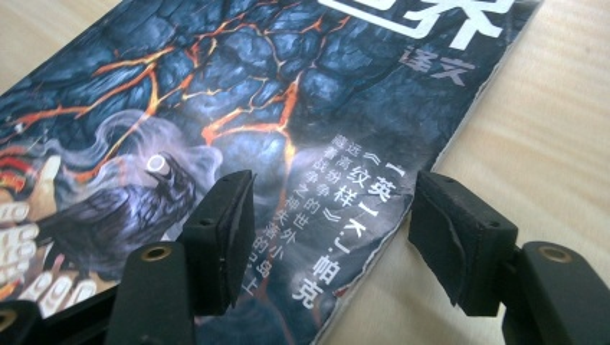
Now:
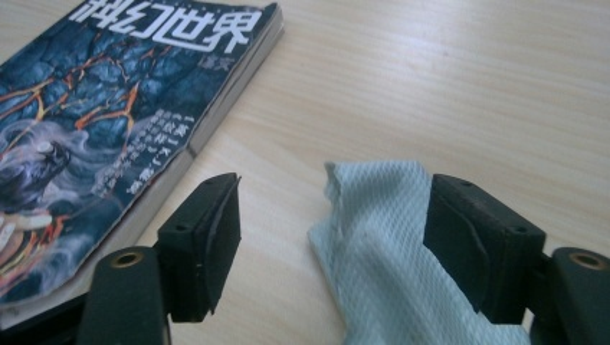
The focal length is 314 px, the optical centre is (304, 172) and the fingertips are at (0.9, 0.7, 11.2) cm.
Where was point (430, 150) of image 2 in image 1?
out of view
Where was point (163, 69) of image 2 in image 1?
[339, 58]
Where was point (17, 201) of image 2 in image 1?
[117, 259]
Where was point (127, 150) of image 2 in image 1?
[287, 205]
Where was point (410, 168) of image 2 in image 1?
out of view
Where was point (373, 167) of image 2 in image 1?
out of view
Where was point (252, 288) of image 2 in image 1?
out of view
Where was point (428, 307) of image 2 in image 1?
out of view
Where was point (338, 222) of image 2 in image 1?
out of view
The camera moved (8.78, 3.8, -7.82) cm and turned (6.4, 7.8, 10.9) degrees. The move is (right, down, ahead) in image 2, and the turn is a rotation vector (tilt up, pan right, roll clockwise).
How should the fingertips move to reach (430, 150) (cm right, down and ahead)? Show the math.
In image 1: out of view, so can't triangulate
Depth: about 18.2 cm
Right of the camera = (x - centre x) * depth / focal length = (430 - 304) * 18.2 / 314 = 7.3 cm
Down from the camera = (y - centre y) * depth / focal length = (150 - 172) * 18.2 / 314 = -1.3 cm
From the fingertips = (right, down, depth) - fingertips = (7.3, -1.3, 18.2) - (0.9, 0.7, 11.2) = (6.4, -2.0, 7.0) cm
Between the fingers? no
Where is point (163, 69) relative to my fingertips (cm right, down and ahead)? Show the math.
In image 1: (339, 58)
Lens distortion: small
Corrected for the turn = (339, 58) rotated by (-6.4, -7.8, -10.9) degrees = (278, 96)
Disparity in x = 278 - 163 = 115 px
Pixels from centre = 278 - 304 = -26 px
Depth = (focal length * move right - pixels from centre * move ahead) / disparity = (314 * 8.78 - (-26) * (-7.82)) / 115 = (2756.92 - 203.32) / 115 = 2553.6 / 115 = 22.2 cm
Right of the camera = (x - centre x) * depth / focal length = (163 - 304) * 22.2 / 314 = -10.0 cm
Down from the camera = (y - centre y) * depth / focal length = (69 - 172) * 22.2 / 314 = -7.3 cm
From the fingertips = (right, down, depth) - fingertips = (-10.0, -7.3, 22.2) - (0.9, 0.7, 11.2) = (-10.9, -8.0, 11.0) cm
Between the fingers? no
